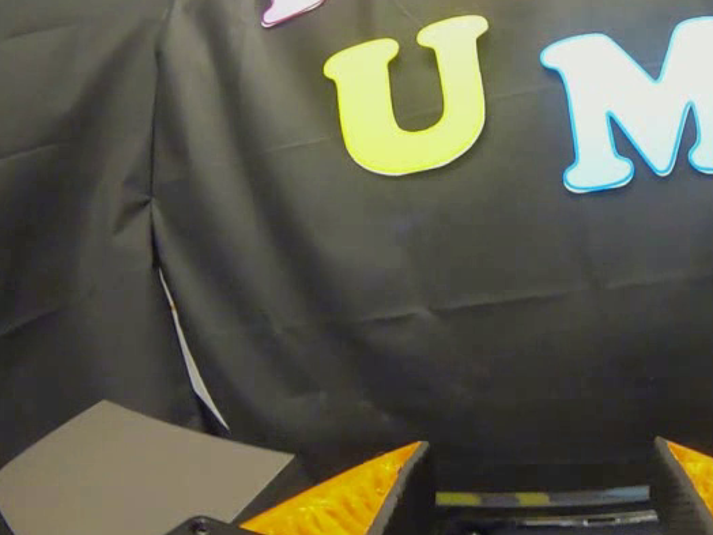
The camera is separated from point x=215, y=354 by 0.960 m.
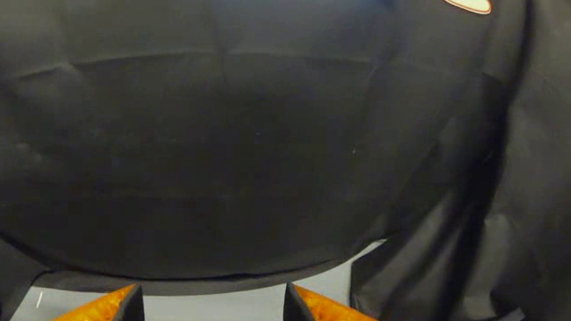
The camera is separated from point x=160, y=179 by 0.607 m.
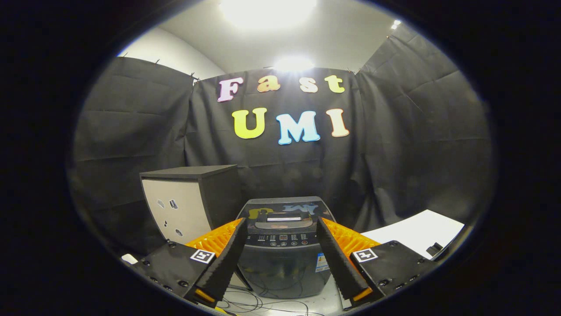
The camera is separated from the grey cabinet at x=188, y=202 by 0.396 m.
